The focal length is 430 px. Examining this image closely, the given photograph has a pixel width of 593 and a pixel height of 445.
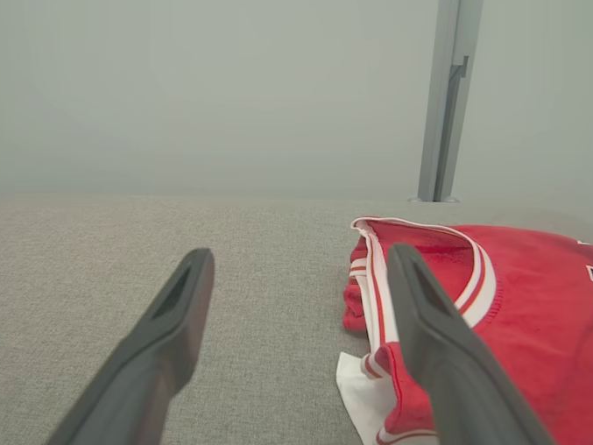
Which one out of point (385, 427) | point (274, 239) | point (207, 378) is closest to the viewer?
point (385, 427)

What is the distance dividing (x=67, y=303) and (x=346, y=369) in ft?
0.815

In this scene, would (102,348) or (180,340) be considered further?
(102,348)

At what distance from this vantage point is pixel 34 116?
0.848 meters

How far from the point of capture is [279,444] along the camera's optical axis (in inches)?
9.47

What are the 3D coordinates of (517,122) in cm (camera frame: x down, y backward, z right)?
(-18.2, -78.1, 40.0)

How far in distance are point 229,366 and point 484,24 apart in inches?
27.21

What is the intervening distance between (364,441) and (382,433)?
0.043 metres

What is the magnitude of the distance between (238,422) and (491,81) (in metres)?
0.717

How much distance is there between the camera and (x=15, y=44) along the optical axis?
2.578 ft

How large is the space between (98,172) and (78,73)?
19.7 cm

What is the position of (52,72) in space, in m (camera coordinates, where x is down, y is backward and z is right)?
(-0.284, -0.805, -0.462)

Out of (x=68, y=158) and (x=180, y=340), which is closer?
(x=180, y=340)

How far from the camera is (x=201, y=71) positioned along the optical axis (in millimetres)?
780

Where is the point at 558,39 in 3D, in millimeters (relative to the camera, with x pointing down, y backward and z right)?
(-304, -709, 435)

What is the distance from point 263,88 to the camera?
0.784 meters

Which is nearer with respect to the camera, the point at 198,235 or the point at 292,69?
the point at 198,235

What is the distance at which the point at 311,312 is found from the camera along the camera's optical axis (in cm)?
33.2

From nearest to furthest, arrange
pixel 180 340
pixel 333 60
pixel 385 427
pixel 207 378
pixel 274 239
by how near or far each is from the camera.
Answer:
pixel 180 340, pixel 385 427, pixel 207 378, pixel 274 239, pixel 333 60

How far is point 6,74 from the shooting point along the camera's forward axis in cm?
81.4

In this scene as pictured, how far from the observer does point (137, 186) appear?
892 millimetres

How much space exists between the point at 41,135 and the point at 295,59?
53.8 centimetres

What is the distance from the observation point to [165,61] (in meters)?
0.779
